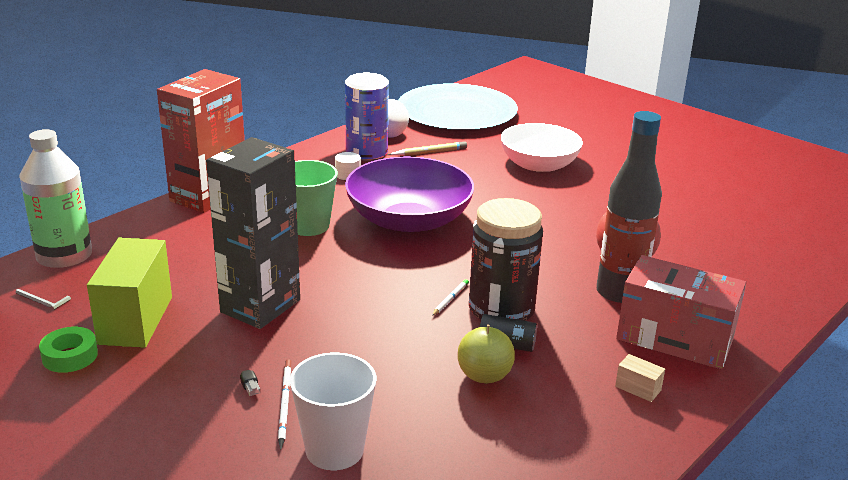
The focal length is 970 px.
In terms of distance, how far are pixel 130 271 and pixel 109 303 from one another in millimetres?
41

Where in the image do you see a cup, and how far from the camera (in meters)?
(314, 196), 1.255 meters

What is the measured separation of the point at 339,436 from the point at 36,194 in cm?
52.6

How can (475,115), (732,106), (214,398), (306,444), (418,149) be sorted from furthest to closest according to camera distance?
1. (732,106)
2. (475,115)
3. (418,149)
4. (214,398)
5. (306,444)

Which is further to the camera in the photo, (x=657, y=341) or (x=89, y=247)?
(x=89, y=247)

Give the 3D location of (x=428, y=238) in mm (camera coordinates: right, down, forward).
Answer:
(6, -2, 1296)

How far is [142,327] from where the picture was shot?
1055 mm

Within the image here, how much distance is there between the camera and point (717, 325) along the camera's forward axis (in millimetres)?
1042

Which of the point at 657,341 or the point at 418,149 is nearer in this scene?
the point at 657,341

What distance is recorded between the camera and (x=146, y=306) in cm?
106.2

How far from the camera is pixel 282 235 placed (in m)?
1.088

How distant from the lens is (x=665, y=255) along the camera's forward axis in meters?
1.276

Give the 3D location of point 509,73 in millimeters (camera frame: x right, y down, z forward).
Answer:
(164, -318, 1855)

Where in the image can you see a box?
(198, 131)

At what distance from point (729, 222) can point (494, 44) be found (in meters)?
2.782

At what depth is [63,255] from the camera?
119.9 cm

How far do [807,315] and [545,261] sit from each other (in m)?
0.322

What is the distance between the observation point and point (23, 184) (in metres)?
1.158

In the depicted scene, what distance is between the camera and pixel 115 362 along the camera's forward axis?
104.4cm
